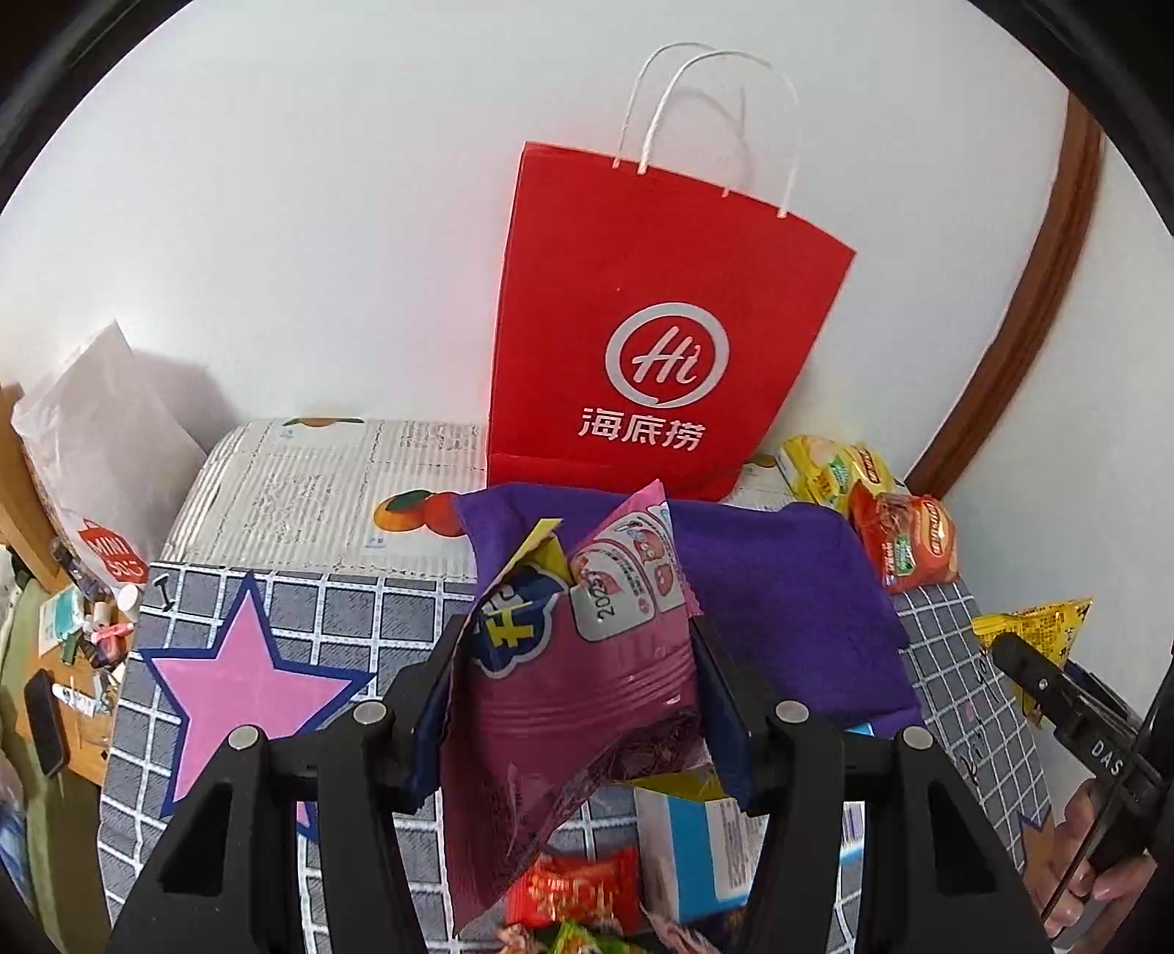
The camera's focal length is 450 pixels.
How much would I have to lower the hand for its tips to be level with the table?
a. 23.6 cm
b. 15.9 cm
b

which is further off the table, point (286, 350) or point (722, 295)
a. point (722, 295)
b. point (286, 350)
a

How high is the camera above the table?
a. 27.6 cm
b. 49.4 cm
a

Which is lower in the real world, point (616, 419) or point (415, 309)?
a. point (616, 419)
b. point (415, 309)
a

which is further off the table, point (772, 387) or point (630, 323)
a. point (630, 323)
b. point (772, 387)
a

